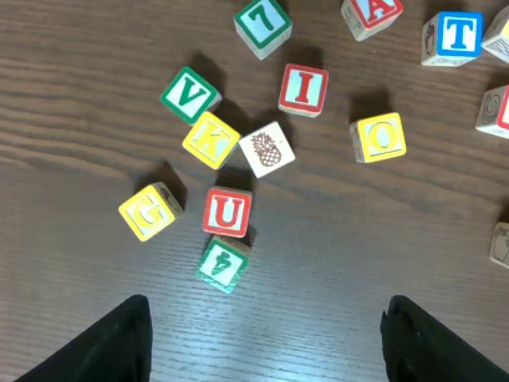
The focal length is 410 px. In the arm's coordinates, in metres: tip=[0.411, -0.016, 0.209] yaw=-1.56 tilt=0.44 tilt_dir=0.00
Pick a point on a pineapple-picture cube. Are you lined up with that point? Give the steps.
Pineapple-picture cube: at (265, 146)
Where the gripper would land: (261, 214)
Error right in the image ≈ 0.003 m
Error up in the image ≈ 0.051 m
Image right, in the arm's axes = (cos(yaw), sin(yaw)) = (cos(-1.56), sin(-1.56)) = (0.011, -1.000)
Image up, in the arm's axes = (-sin(yaw), cos(yaw)) = (1.000, 0.011)
Move = error right × image right + error up × image up = 0.003 × (0.011, -1.000) + 0.051 × (1.000, 0.011) = (0.051, -0.002) m
New position = tip + move = (0.411, -0.016) + (0.051, -0.002) = (0.462, -0.018) m
Distance to move = √(0.051² + (-0.002)²) = 0.051 m
Lined up (within 0.02 m)? 0.051 ≥ 0.02, so no
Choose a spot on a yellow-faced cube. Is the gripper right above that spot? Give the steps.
Yellow-faced cube: at (376, 132)
Where the gripper would land: (261, 214)
Error right in the image ≈ 0.078 m
Error up in the image ≈ 0.061 m
Image right, in the arm's axes = (cos(yaw), sin(yaw)) = (cos(-1.56), sin(-1.56)) = (0.011, -1.000)
Image up, in the arm's axes = (-sin(yaw), cos(yaw)) = (1.000, 0.011)
Move = error right × image right + error up × image up = 0.078 × (0.011, -1.000) + 0.061 × (1.000, 0.011) = (0.062, -0.077) m
New position = tip + move = (0.411, -0.016) + (0.062, -0.077) = (0.473, -0.093) m
Distance to move = √(0.062² + (-0.077)²) = 0.099 m
Lined up (within 0.02 m)? 0.099 ≥ 0.02, so no
